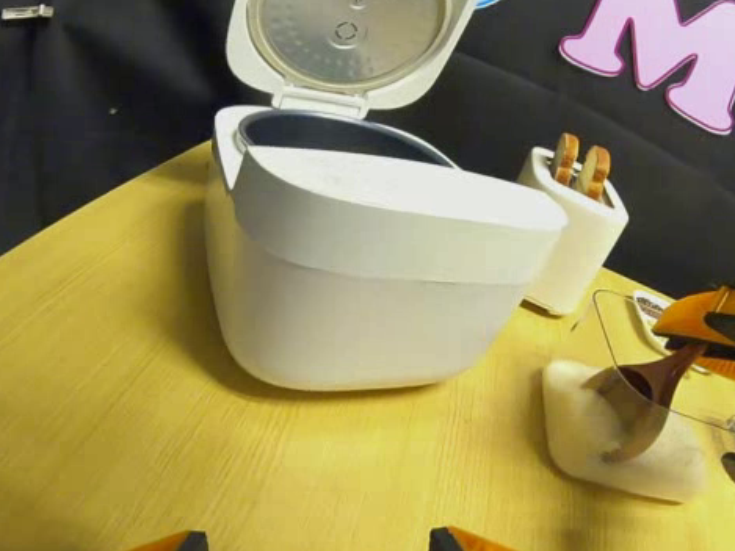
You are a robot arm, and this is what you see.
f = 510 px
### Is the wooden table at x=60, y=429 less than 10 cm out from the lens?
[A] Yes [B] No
B

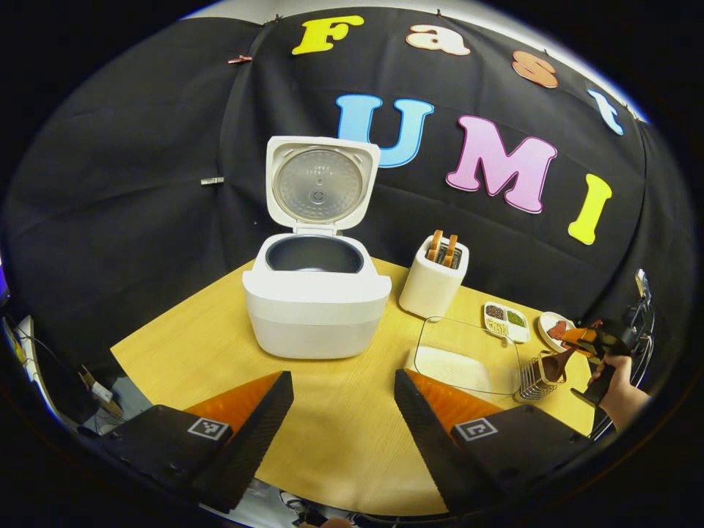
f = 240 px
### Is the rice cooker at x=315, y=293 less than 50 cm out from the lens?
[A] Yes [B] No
A

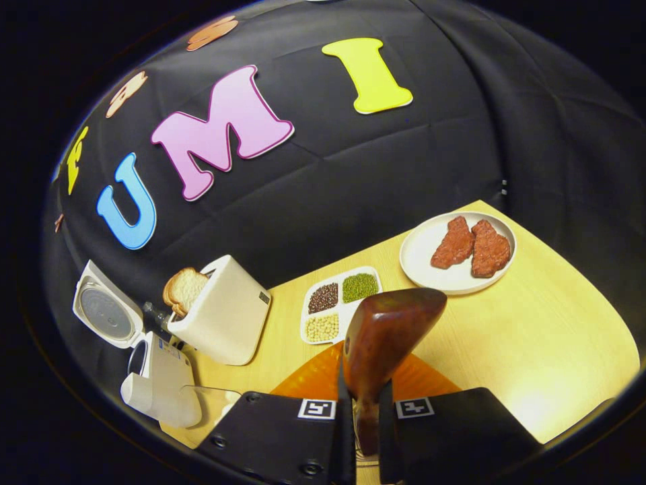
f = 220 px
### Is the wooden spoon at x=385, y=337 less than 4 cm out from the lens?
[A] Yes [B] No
B

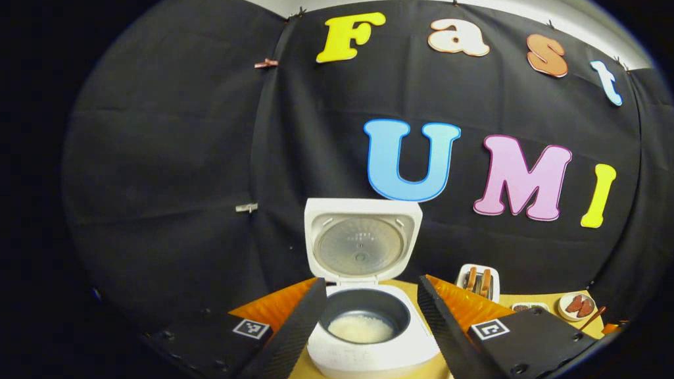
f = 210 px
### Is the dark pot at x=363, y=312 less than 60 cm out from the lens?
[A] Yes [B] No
A

